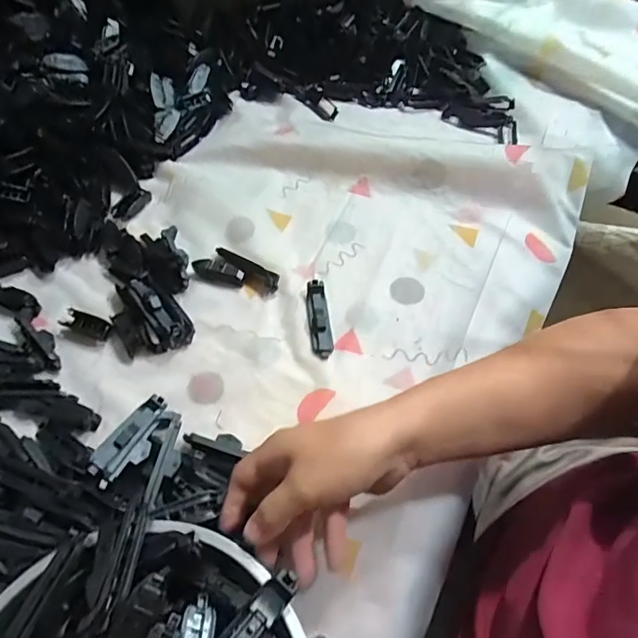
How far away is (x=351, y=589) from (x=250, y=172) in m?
0.420

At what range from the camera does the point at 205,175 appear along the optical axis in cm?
54.5

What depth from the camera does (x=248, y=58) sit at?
2.021 feet

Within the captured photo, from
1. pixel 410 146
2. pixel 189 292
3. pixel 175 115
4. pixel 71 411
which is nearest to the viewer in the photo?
pixel 71 411

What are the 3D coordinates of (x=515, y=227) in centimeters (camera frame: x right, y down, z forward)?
(19.8, -9.3, 49.8)

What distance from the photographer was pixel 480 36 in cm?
58.5

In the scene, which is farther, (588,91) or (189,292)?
(588,91)

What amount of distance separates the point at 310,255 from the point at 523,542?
312 millimetres

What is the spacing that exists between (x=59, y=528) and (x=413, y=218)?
1.334 ft

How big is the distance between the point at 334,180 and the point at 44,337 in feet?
1.079

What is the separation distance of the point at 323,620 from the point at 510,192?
1.370 ft

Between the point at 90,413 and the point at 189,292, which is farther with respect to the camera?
the point at 189,292

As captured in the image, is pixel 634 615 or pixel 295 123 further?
pixel 295 123

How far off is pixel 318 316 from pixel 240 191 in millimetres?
184

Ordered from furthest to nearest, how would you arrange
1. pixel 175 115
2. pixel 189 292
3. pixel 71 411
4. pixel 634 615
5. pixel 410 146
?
pixel 175 115 > pixel 410 146 > pixel 189 292 > pixel 71 411 > pixel 634 615

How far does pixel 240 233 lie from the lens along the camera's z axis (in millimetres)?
495

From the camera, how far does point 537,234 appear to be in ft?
1.598

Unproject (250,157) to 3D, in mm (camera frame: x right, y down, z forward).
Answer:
(-76, -180, 551)

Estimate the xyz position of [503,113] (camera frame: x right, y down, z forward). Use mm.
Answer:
(211, -234, 563)

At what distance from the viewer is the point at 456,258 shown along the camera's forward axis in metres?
0.479

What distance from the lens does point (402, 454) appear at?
0.294m

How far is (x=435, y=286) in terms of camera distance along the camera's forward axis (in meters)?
0.462

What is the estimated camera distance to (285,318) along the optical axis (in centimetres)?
45.4
